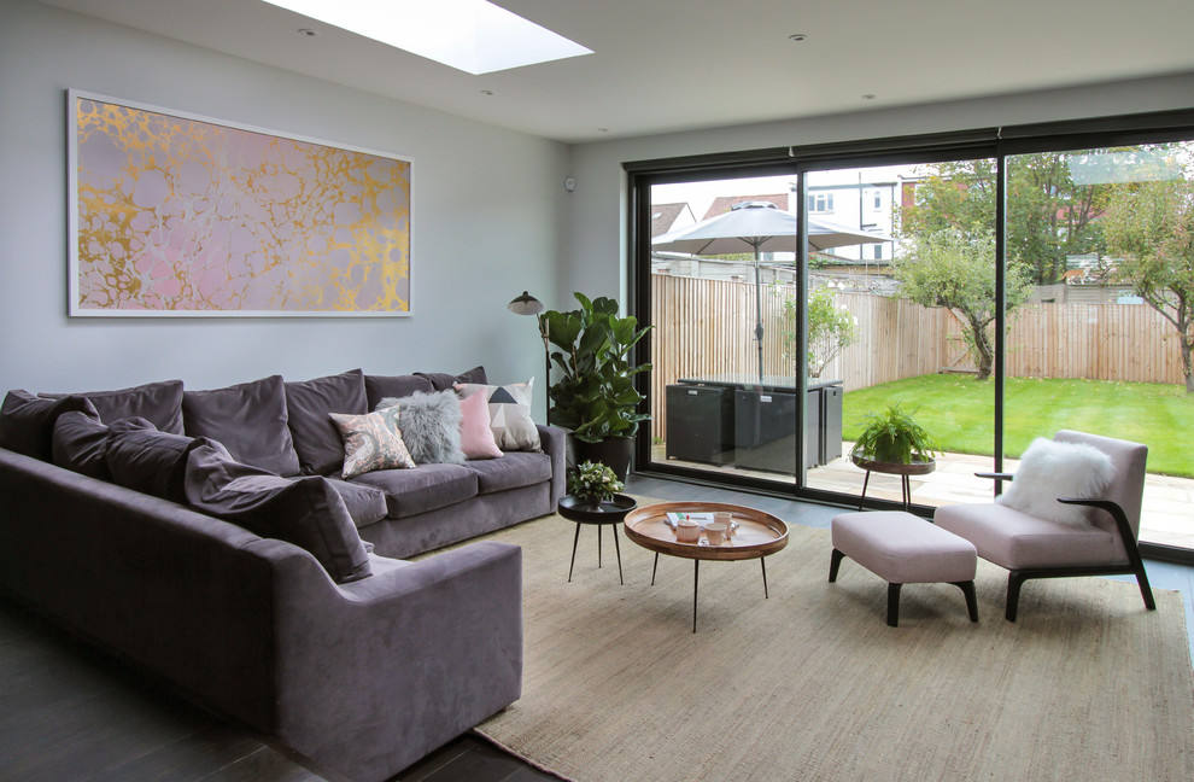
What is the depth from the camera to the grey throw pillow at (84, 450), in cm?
302.3
